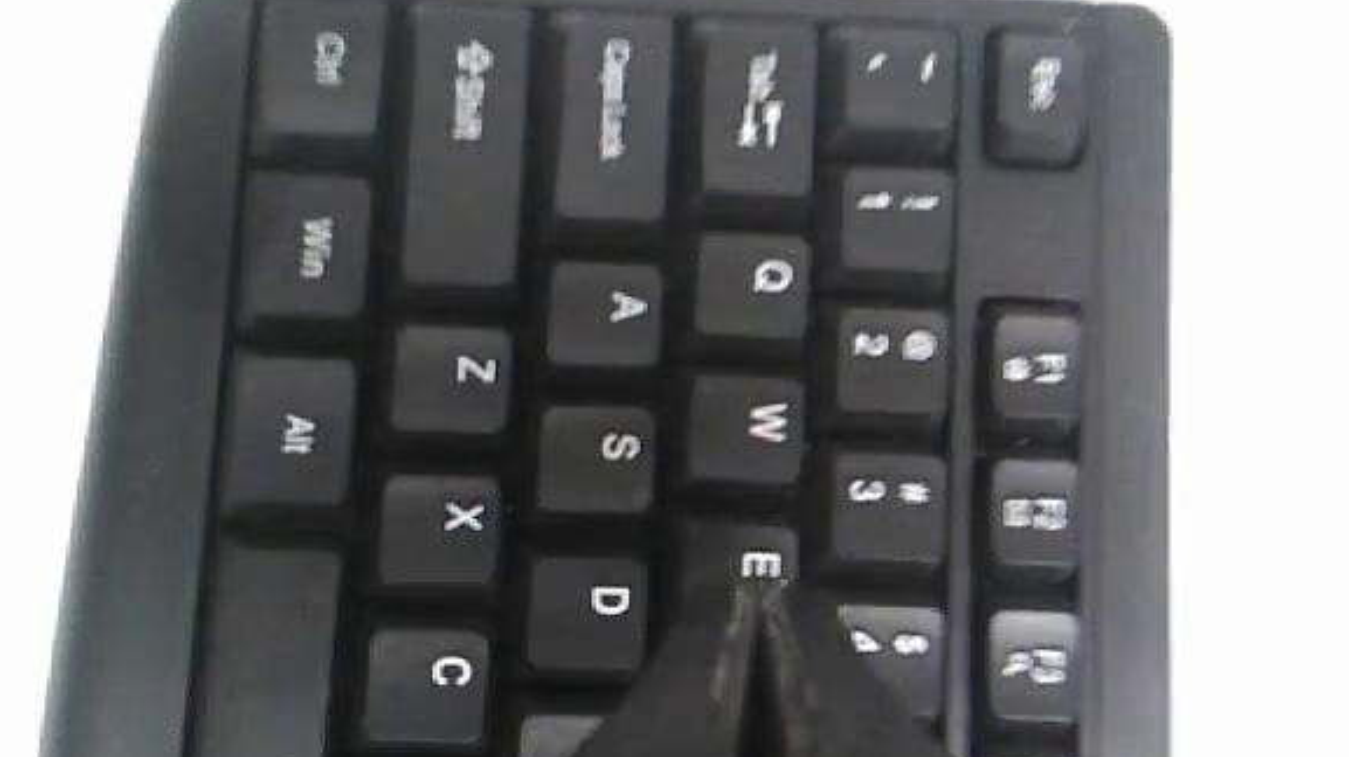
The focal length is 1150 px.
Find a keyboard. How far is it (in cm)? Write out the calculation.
Location: (466, 246)
Endpoints: (85, 488), (1163, 488)
Span in pixels = 1163 - 85 = 1078 px
Real span ≈ 14.0 cm
Depth = focal length · real span / span in pixels = 1150 · 14.0 / 1078 = 14.9 cm
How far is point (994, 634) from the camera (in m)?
0.146
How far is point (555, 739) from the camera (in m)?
0.142
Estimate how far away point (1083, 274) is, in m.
0.156
